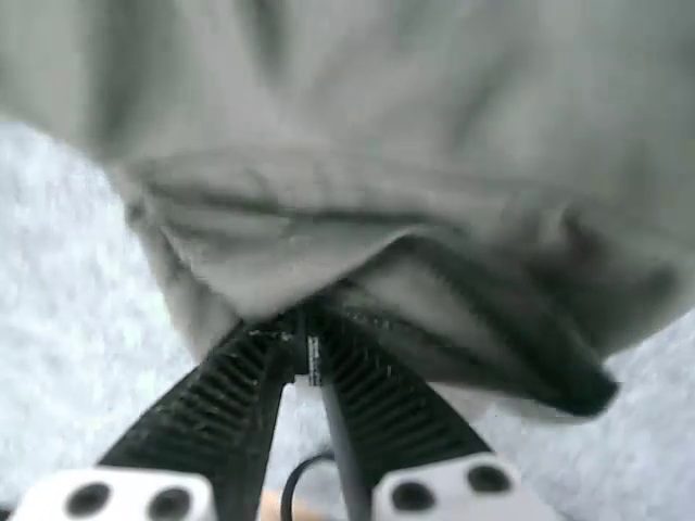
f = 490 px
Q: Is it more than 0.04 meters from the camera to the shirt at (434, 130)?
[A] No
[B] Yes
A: B
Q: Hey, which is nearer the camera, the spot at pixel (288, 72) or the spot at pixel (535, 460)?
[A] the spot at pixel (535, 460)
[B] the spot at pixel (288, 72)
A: B
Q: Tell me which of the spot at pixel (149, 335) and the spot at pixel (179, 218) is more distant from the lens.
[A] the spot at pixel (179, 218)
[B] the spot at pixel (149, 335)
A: B
